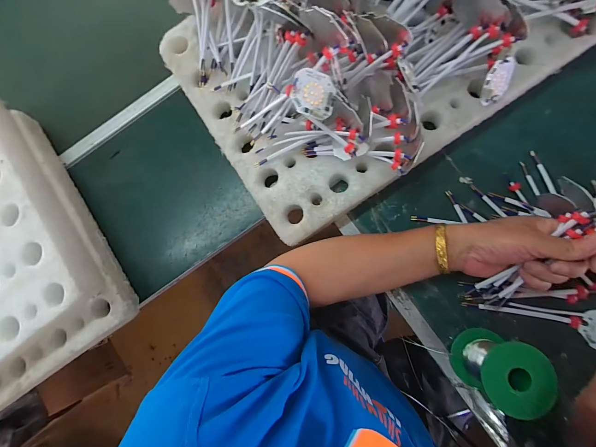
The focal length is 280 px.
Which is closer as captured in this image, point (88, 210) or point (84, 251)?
point (84, 251)

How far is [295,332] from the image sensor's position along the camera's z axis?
25.2 cm

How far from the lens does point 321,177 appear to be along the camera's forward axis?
0.36 metres

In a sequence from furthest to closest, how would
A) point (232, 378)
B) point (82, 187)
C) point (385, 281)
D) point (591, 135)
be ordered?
point (82, 187), point (591, 135), point (385, 281), point (232, 378)

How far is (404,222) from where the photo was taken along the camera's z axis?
37.1 cm

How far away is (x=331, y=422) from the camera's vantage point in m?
0.20

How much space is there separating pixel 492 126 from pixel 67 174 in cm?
61.7

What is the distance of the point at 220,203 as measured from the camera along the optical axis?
416 millimetres

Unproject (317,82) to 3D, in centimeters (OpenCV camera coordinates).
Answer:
(2.1, -14.8, 29.7)

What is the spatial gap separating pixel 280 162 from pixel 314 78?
11.2cm

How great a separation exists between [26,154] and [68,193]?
7.0 centimetres

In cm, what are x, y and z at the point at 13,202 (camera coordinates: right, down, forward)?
(-35.9, -2.7, 35.7)

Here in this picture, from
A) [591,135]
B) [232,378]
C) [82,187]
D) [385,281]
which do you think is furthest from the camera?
[82,187]

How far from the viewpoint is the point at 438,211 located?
371 mm

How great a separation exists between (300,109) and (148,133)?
10.80 inches

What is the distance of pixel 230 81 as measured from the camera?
15.20 inches

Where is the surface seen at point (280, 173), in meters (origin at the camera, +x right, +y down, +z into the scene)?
(-0.022, -0.066, 0.371)

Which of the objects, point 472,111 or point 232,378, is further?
point 472,111

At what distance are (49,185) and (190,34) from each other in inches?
11.56

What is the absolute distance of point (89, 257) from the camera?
376 millimetres

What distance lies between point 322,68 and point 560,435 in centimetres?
48.7

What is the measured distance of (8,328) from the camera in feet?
1.12

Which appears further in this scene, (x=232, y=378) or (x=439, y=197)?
(x=439, y=197)
